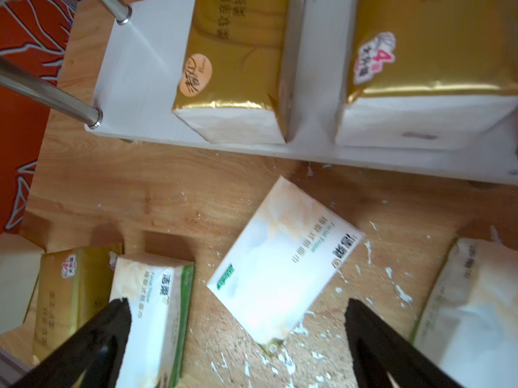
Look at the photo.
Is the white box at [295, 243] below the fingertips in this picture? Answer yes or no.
No.
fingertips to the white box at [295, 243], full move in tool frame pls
Right 5.0 cm / down 4.5 cm / forward 9.9 cm.
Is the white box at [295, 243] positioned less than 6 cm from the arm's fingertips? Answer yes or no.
No.
